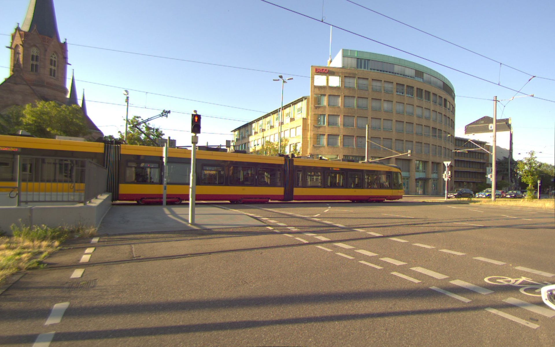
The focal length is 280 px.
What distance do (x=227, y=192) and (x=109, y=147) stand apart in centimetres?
704

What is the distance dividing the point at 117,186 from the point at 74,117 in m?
47.3

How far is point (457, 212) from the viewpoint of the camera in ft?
45.8

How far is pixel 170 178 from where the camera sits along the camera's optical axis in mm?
16729

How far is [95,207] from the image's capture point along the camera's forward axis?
7.71m

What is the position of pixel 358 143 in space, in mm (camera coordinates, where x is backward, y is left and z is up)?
(-52909, -14581, 5695)

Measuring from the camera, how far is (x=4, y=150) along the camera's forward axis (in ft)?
43.7

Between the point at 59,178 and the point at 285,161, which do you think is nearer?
the point at 59,178

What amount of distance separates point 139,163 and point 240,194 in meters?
6.32

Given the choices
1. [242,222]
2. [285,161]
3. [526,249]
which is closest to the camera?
[526,249]

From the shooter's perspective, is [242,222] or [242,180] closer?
[242,222]

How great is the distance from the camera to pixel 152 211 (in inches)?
407

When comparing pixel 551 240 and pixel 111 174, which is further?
pixel 111 174

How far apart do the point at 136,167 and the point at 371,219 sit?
42.0 ft

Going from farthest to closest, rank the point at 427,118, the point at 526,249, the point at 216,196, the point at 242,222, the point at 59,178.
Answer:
the point at 427,118 → the point at 216,196 → the point at 59,178 → the point at 242,222 → the point at 526,249

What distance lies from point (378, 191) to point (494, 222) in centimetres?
1393

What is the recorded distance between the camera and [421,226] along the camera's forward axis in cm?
930

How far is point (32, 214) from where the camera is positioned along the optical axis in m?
6.64

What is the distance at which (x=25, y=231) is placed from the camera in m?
6.02

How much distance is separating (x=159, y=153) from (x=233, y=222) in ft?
32.4

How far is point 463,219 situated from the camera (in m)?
11.9

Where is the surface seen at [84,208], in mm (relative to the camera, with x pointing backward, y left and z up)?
(-7145, 4897, -798)

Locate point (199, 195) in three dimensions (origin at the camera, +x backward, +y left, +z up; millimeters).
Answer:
(-17635, 4975, -1178)
